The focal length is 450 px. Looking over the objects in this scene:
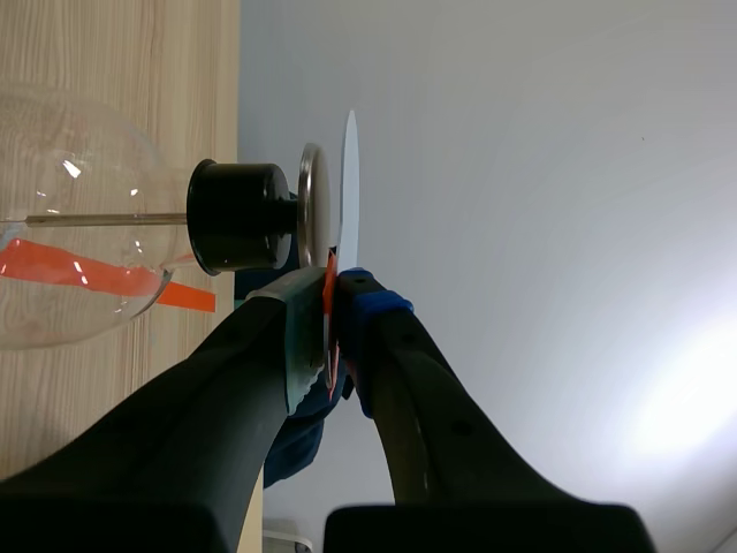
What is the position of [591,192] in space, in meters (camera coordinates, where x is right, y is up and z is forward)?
(0.497, 0.186, 1.032)

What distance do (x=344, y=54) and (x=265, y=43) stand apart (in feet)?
0.51

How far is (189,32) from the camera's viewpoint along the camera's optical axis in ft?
1.38

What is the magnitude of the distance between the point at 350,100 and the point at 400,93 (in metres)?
0.10

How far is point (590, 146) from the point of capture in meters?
0.98

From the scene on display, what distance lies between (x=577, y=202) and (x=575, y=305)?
11.97 inches

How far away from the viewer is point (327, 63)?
0.89 meters

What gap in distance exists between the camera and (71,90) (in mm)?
255

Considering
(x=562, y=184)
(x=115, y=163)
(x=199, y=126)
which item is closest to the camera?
(x=115, y=163)

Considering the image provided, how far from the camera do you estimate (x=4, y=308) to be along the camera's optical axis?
20.4 cm

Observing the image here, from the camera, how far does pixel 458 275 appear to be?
1152 millimetres

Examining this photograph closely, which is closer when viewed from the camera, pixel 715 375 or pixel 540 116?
pixel 540 116

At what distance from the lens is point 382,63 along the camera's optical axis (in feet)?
2.90

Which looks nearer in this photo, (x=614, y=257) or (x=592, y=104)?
(x=592, y=104)

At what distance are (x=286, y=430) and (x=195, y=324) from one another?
23.9cm

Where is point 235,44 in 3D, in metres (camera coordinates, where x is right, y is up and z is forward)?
(-0.176, 0.289, 0.562)

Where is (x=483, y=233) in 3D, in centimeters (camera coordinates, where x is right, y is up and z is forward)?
(25.9, 9.8, 108.7)

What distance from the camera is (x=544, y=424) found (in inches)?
58.50

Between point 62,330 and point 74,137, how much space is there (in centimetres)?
11.0

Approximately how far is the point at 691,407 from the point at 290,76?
153.0 centimetres

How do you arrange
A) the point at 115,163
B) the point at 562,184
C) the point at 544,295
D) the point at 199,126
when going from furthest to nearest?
1. the point at 544,295
2. the point at 562,184
3. the point at 199,126
4. the point at 115,163

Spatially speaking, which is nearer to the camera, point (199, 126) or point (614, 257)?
point (199, 126)

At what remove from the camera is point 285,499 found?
1787 millimetres
